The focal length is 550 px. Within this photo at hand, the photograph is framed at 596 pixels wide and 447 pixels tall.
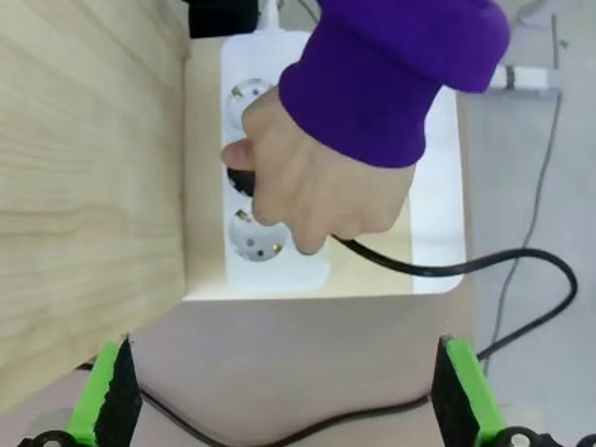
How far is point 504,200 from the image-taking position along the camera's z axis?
4.432ft

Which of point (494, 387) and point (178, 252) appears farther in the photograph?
point (494, 387)

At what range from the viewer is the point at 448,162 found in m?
0.392

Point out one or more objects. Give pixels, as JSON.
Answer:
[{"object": "white power strip", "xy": [281, 258]}]

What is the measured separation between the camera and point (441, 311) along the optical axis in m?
0.444

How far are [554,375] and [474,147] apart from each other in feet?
2.135

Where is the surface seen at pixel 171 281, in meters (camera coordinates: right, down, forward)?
(-0.084, 0.039, 0.358)

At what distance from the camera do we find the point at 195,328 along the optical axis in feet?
1.462

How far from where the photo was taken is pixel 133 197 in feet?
0.918

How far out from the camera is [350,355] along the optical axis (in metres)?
0.445

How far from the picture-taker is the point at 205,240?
399 millimetres

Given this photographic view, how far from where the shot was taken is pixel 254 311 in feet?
1.461

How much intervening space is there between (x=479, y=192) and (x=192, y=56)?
110.3 centimetres

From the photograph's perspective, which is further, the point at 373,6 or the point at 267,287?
the point at 267,287

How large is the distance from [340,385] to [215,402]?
0.351 ft

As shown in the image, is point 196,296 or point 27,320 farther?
point 196,296

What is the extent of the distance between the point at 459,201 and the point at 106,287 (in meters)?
0.261

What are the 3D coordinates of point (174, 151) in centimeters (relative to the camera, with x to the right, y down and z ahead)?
(-8.5, -4.9, 36.8)
